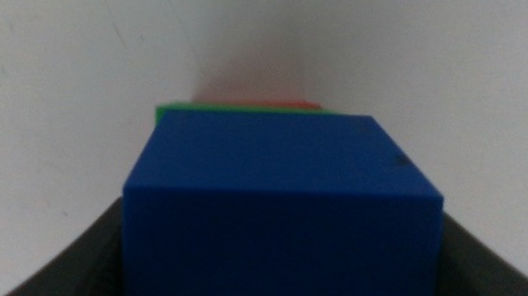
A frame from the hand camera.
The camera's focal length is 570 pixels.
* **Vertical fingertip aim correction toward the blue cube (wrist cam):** up
